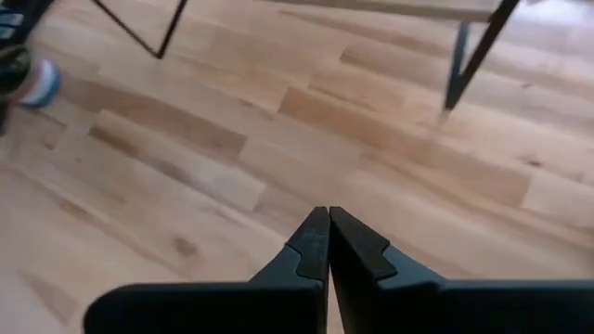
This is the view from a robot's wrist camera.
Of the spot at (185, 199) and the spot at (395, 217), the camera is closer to the spot at (395, 217).
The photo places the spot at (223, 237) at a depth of 35.2cm.
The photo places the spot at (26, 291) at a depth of 38.0cm.
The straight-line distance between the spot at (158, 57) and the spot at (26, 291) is 35.6cm.
